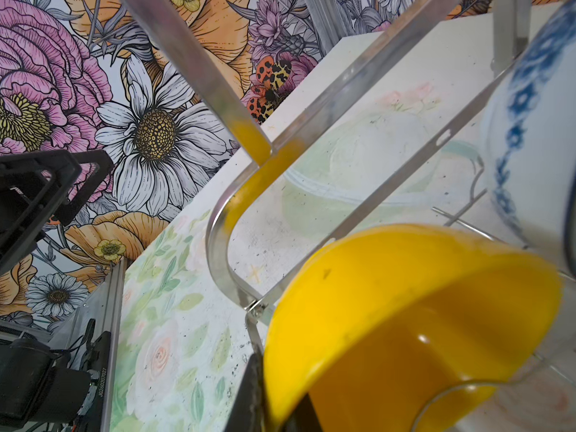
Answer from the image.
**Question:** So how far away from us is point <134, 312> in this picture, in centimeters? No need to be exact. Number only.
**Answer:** 42

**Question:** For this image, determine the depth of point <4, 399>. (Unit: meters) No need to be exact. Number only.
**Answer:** 0.24

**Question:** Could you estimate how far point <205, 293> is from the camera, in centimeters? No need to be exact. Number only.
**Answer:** 33

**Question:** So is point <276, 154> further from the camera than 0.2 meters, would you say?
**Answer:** no

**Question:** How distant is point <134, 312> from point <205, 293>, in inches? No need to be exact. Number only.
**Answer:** 7

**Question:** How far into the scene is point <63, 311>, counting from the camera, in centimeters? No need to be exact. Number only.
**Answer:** 57

